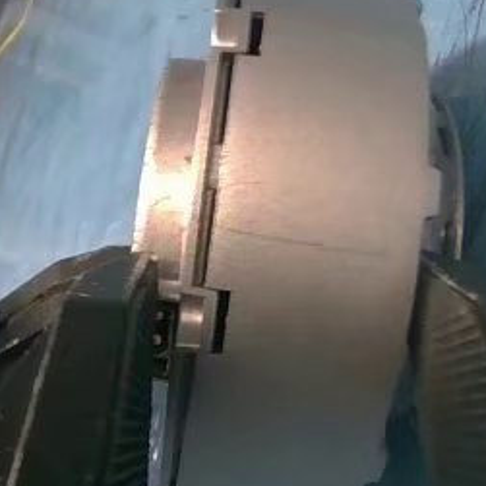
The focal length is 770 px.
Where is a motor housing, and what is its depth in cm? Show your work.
Pixel: (326, 308)
Edges: (137, 215), (418, 262)
Apparent size = sqrt((418 - 137)^2 + (262 - 215)^2) = 285 px
Physical size ≈ 3.7 cm
Distance from the camera = focal length * physical size / apparent size = 770 * 3.7 / 285 = 10.0 cm
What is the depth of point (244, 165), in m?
0.096
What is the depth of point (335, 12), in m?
0.108
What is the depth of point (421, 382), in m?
0.092
